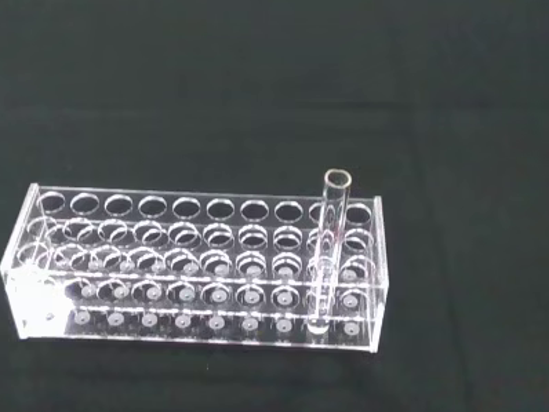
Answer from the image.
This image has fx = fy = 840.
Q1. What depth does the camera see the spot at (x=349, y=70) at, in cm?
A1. 82.4 cm, roughly.

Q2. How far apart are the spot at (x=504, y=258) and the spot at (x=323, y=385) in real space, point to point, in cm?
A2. approx 18.4 cm

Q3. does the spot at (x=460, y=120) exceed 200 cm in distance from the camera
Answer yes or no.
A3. No

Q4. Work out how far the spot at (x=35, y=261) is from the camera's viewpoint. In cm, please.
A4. It's about 58.2 cm away.

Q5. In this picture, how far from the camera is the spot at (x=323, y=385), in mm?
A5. Roughly 568 mm.

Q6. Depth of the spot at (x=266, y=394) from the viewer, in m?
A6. 0.561 m, roughly.

